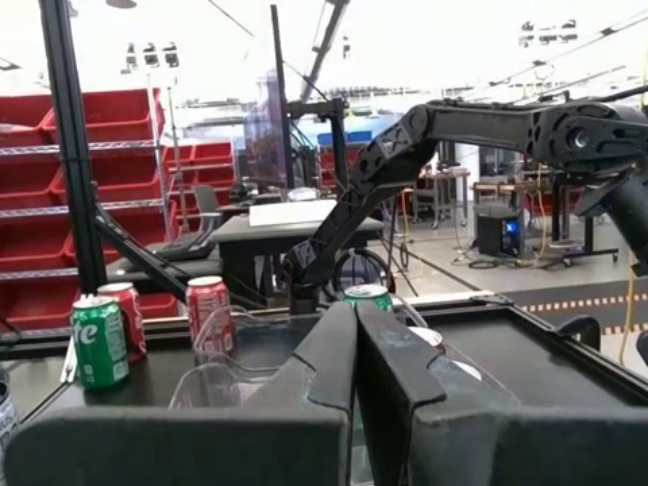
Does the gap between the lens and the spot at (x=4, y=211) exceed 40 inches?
Yes
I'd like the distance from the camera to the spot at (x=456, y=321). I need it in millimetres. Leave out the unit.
799
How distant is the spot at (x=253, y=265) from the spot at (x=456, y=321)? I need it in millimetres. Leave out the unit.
572
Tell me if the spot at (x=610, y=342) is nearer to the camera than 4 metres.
Yes
